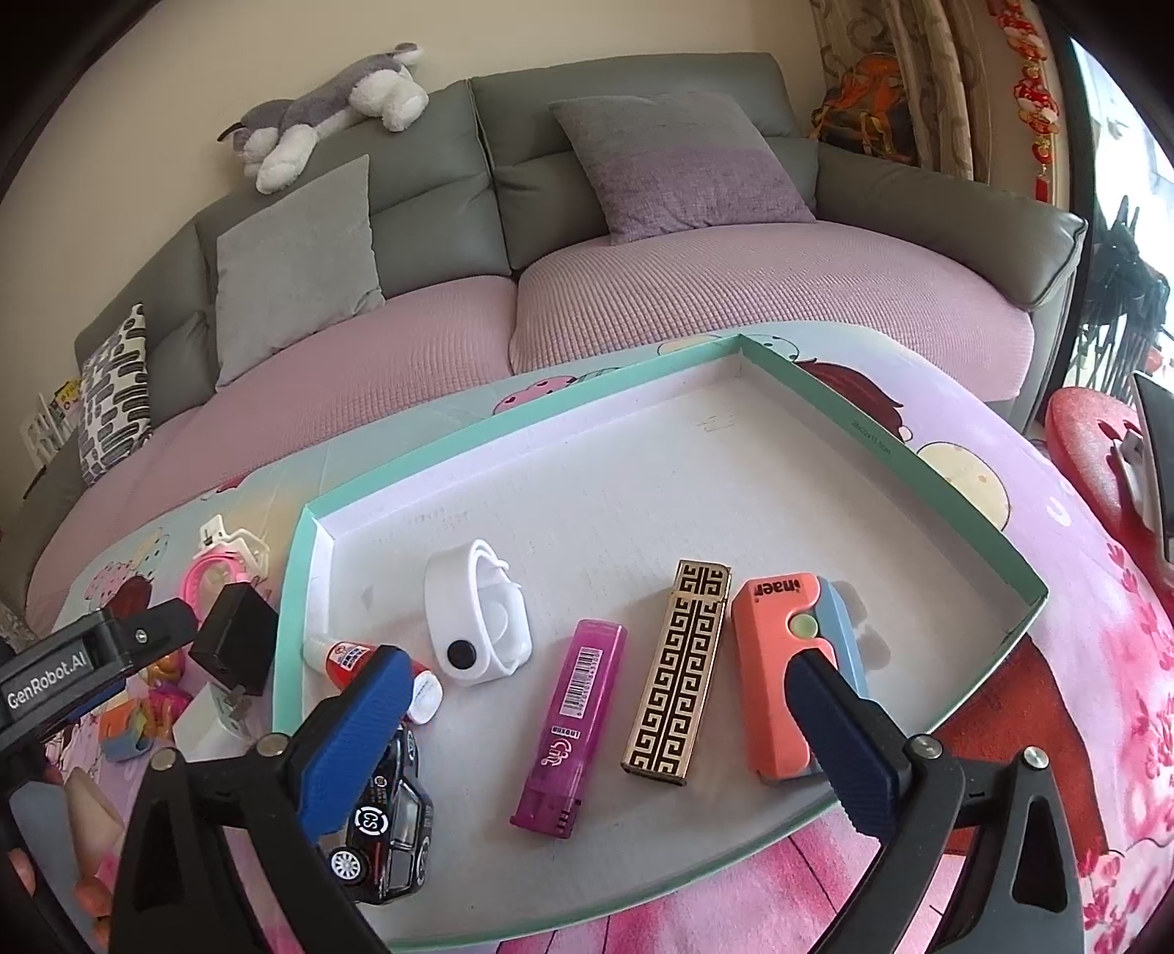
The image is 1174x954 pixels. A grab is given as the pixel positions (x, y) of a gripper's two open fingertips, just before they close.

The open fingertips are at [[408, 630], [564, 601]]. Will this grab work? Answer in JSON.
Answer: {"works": true}

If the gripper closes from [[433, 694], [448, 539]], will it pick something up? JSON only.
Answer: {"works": false, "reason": "slips"}

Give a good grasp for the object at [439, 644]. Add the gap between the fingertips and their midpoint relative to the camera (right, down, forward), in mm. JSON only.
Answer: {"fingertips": [[426, 651], [546, 602]], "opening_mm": 51, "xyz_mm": [-42, 41, 163]}

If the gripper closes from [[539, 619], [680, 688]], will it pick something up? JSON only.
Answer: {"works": false, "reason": "blocked"}

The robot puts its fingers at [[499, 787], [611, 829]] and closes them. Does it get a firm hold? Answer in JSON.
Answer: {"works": true}

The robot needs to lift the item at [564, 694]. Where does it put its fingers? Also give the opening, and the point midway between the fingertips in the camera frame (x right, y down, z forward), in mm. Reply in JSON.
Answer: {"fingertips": [[529, 843], [617, 620]], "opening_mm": 90, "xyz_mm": [-6, 72, 145]}

